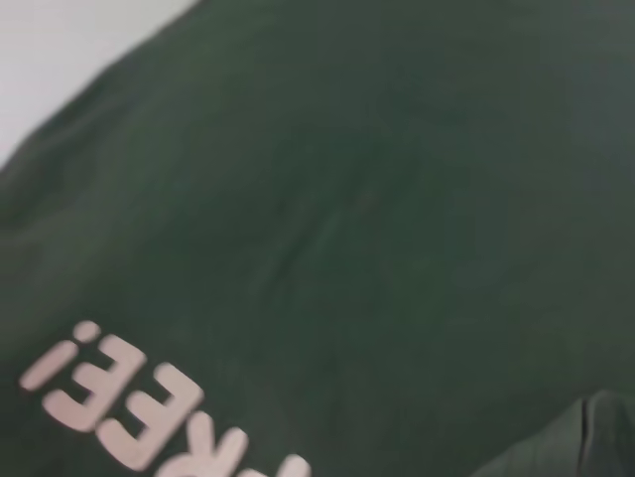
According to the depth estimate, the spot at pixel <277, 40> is fifty-four centimetres from the camera.
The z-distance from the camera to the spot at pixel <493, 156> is forty-two centimetres.
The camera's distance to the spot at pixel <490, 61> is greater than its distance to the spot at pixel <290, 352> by fourteen centimetres.
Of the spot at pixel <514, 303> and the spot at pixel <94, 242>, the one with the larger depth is the spot at pixel <94, 242>.
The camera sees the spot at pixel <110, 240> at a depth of forty-one centimetres.
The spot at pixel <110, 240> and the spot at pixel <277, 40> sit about twenty-four centimetres from each other.
